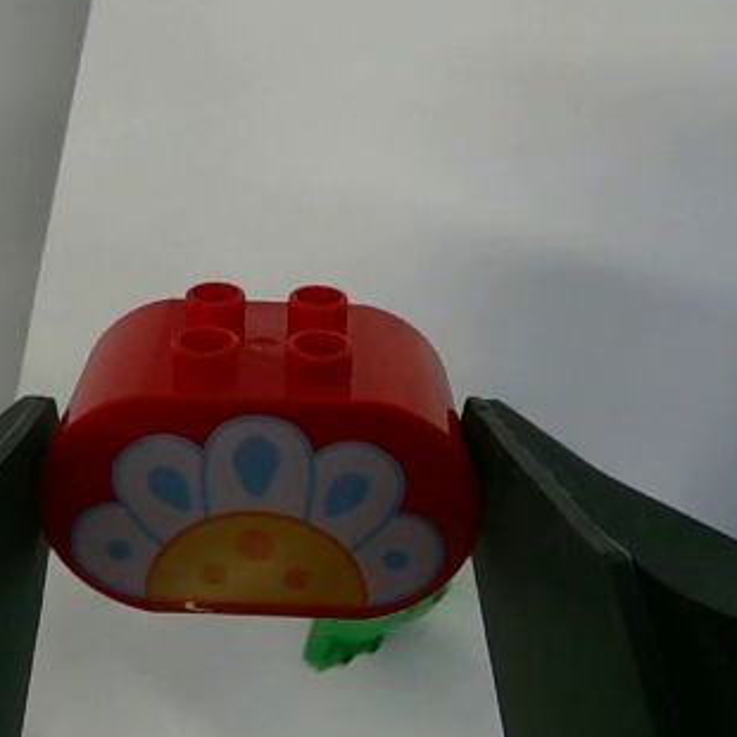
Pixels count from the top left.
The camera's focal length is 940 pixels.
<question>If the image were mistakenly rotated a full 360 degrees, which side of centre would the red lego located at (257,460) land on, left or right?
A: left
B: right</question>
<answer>A</answer>
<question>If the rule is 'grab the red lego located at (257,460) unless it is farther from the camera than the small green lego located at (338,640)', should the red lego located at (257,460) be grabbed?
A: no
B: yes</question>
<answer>B</answer>
